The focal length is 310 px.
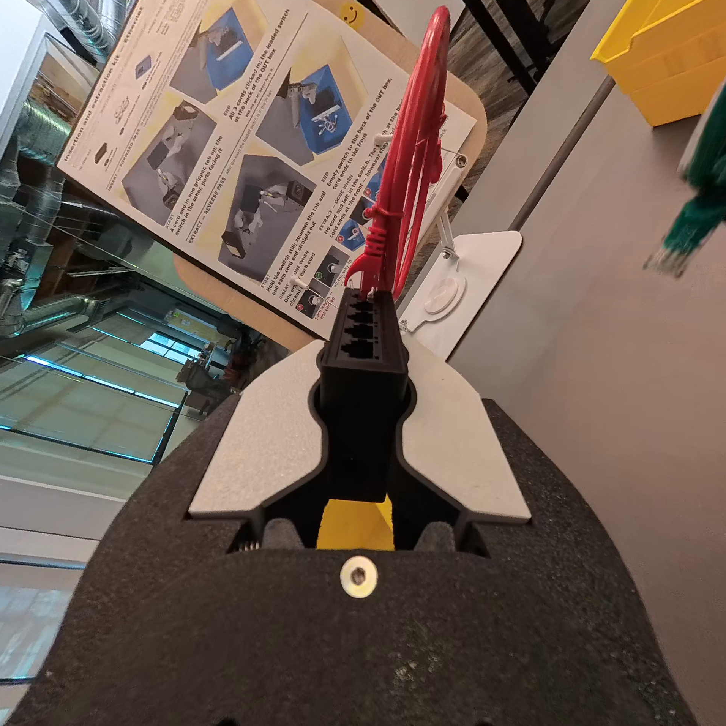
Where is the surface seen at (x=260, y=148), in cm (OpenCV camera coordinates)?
(-10.9, -22.7, 32.3)

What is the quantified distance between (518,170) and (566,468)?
448mm

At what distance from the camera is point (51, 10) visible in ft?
6.634

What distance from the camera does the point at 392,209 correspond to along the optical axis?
123 millimetres

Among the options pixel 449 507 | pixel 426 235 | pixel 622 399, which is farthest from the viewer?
pixel 426 235

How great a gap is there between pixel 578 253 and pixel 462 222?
254 millimetres

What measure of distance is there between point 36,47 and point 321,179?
2.789 meters

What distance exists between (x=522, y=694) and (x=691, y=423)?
9.93 inches

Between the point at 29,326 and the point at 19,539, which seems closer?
the point at 19,539

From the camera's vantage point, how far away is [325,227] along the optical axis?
33.7 centimetres

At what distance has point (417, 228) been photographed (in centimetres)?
21.8

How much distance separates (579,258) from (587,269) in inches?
0.81

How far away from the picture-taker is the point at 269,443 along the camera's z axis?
0.255 feet

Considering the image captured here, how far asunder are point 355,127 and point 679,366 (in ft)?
1.178

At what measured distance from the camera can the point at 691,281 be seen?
0.766 ft

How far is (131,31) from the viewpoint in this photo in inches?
14.28

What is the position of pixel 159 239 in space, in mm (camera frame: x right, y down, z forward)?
(-225, -137, 337)

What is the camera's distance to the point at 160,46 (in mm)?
341

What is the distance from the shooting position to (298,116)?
1.046 ft

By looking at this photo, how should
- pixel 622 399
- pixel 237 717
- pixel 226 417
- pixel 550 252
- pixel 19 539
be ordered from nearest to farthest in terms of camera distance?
1. pixel 237 717
2. pixel 226 417
3. pixel 622 399
4. pixel 550 252
5. pixel 19 539

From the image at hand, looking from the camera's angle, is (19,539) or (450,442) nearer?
(450,442)

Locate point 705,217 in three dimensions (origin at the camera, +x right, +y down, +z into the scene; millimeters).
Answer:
(115, -49, 103)

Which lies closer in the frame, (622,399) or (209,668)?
(209,668)
